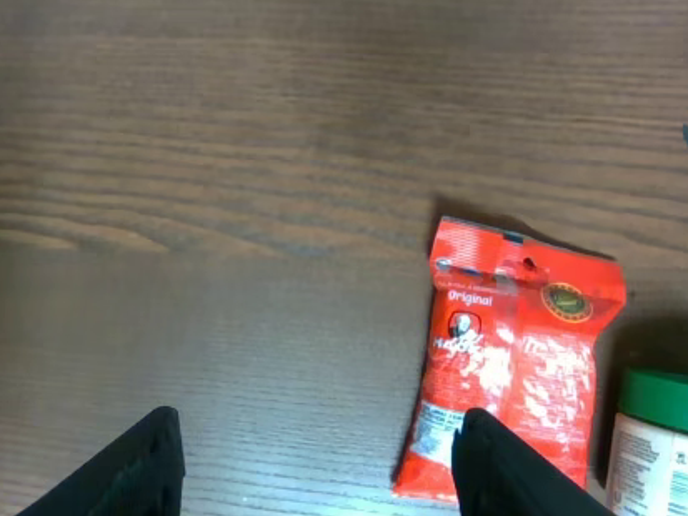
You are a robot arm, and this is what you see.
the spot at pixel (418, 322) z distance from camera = 33.9 cm
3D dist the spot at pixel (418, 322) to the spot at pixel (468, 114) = 13.5 cm
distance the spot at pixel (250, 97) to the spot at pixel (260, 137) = 2.7 cm
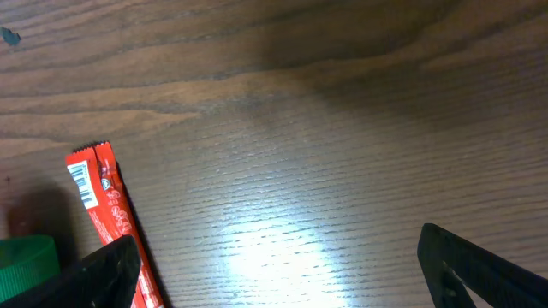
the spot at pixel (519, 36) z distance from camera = 15.4 cm
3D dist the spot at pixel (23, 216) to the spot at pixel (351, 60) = 26.5 cm
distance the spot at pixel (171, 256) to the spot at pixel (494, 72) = 23.8 cm
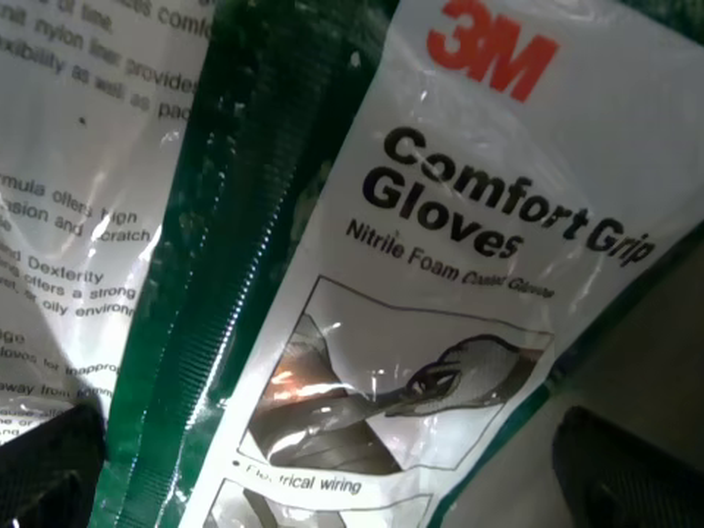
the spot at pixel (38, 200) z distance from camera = 6.4 cm
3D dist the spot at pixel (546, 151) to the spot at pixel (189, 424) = 7.4 cm
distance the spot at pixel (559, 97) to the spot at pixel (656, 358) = 6.4 cm
